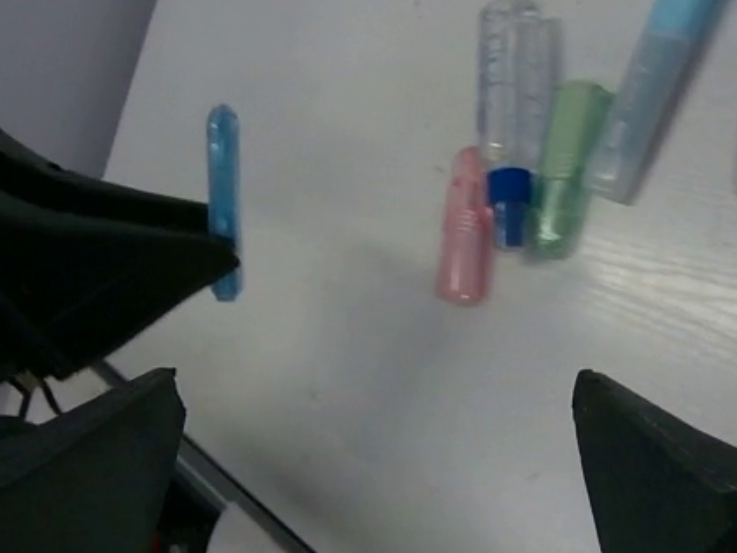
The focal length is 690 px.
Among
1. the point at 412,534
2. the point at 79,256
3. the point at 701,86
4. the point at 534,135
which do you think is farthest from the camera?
the point at 412,534

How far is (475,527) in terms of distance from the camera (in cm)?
33.5

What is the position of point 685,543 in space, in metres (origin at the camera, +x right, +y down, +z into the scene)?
(0.042, 0.035, 0.087)

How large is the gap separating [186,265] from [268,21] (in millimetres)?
323

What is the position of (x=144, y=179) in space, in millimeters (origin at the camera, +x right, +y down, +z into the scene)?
(-205, -89, 644)

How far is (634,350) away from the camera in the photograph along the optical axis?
0.970ft

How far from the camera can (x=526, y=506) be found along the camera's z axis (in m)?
0.32

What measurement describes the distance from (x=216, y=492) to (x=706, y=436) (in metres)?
0.43

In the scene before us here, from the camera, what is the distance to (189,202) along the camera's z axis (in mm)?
314

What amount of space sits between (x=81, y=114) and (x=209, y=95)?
20.8 cm

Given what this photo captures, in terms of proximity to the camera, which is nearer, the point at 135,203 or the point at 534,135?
the point at 135,203

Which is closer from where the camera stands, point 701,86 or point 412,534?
point 701,86

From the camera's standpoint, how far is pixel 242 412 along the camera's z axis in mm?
481

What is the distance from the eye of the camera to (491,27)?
1.155 feet

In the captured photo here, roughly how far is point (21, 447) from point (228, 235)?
19.7 cm

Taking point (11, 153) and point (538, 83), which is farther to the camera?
point (538, 83)

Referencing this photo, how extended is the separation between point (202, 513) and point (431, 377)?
0.21 m

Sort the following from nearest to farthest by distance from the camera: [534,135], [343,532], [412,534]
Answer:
[534,135], [412,534], [343,532]

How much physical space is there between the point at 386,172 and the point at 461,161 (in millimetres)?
64

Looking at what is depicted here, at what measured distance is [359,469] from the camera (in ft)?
1.30

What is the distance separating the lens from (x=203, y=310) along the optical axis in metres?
0.54

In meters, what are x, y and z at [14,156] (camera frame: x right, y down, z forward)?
(-0.144, -0.049, 0.288)

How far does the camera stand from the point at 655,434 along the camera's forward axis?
0.10 meters
